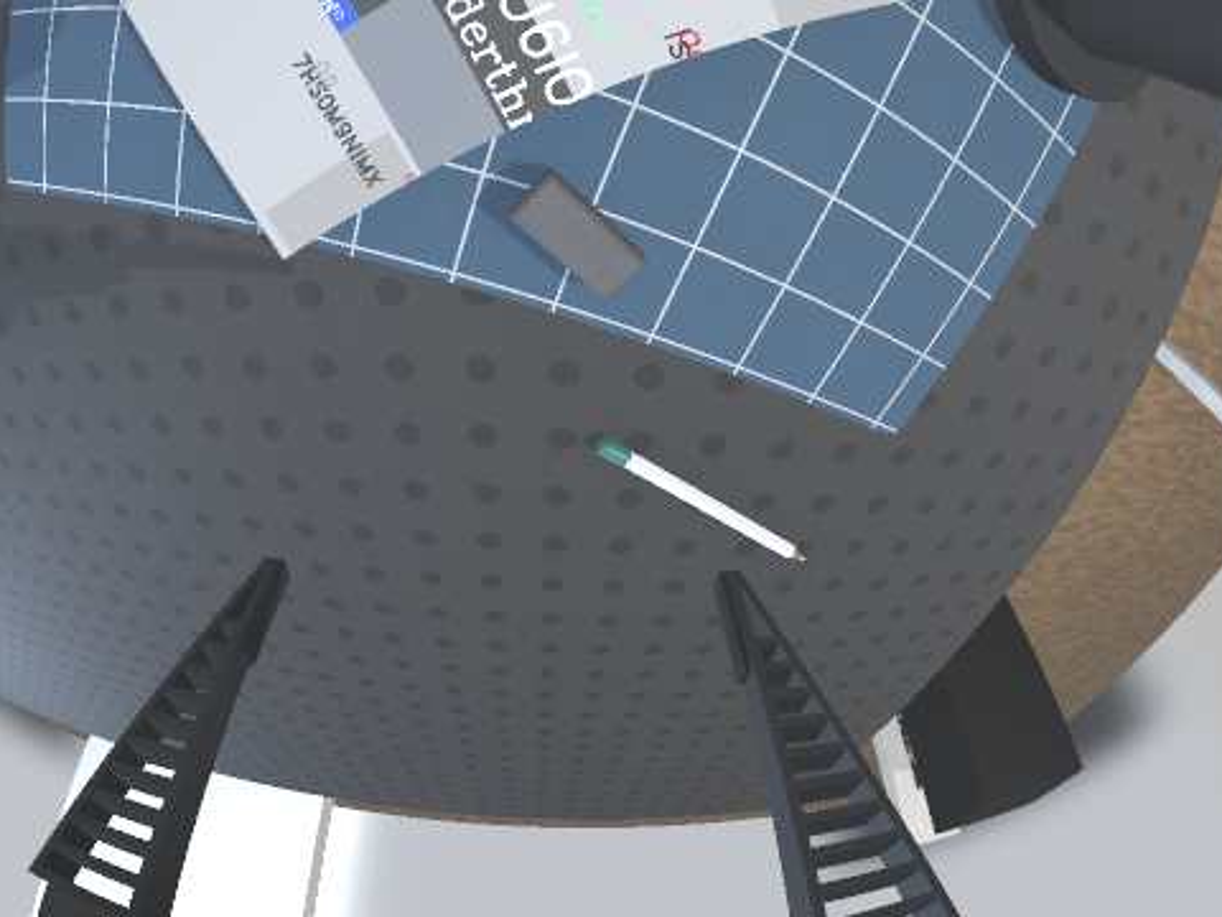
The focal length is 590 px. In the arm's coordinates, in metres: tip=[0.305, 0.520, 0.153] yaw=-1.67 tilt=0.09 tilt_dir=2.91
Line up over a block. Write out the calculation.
Block: at (576, 235)
Where the gripper would land: (530, 287)
Offset right in the image ≈ 0.015 m
Offset up in the image ≈ 0.027 m
Image right, in the arm's axes = (cos(yaw), sin(yaw)) = (cos(-1.67), sin(-1.67)) = (-0.099, -0.995)
Image up, in the arm's axes = (-sin(yaw), cos(yaw)) = (0.995, -0.099)
Move = offset right × image right + offset up × image up = 0.015 × (-0.099, -0.995) + 0.027 × (0.995, -0.099) = (0.025, -0.018) m
New position = tip + move = (0.305, 0.520) + (0.025, -0.018) = (0.330, 0.502) m
Distance to move = √(0.025² + (-0.018)²) = 0.031 m
Lined up before moving (within 0.02 m)? 0.031 ≥ 0.02, so no
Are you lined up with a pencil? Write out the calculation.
Pencil: at (693, 495)
Where the gripper would land: (530, 287)
Offset right in the image ≈ 0.076 m
Offset up in the image ≈ -0.097 m
Image right, in the arm's axes = (cos(yaw), sin(yaw)) = (cos(-1.67), sin(-1.67)) = (-0.099, -0.995)
Image up, in the arm's axes = (-sin(yaw), cos(yaw)) = (0.995, -0.099)
Move = offset right × image right + offset up × image up = 0.076 × (-0.099, -0.995) + (-0.097) × (0.995, -0.099) = (-0.104, -0.066) m
New position = tip + move = (0.305, 0.520) + (-0.104, -0.066) = (0.201, 0.454) m
Distance to move = √((-0.104)² + (-0.066)²) = 0.123 m
Lined up (within 0.02 m)? 0.123 ≥ 0.02, so no
